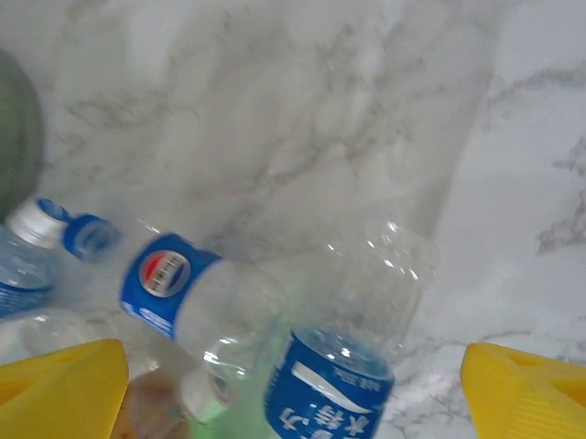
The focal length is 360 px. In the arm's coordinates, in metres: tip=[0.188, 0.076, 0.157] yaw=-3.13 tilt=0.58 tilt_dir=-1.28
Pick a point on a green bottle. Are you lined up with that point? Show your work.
Green bottle: pixel (21, 119)
Where the gripper would land: (336, 305)
Offset right in the image ≈ -0.231 m
Offset up in the image ≈ 0.135 m
Image right, in the arm's axes = (cos(yaw), sin(yaw)) = (cos(-3.13), sin(-3.13)) = (-1.000, -0.012)
Image up, in the arm's axes = (-sin(yaw), cos(yaw)) = (0.012, -1.000)
Move = offset right × image right + offset up × image up = -0.231 × (-1.000, -0.012) + 0.135 × (0.012, -1.000) = (0.233, -0.132) m
New position = tip + move = (0.188, 0.076) + (0.233, -0.132) = (0.421, -0.056) m
Length of the move = √(0.233² + (-0.132)²) = 0.268 m
Lined up (within 0.02 m)? 0.268 ≥ 0.02, so no
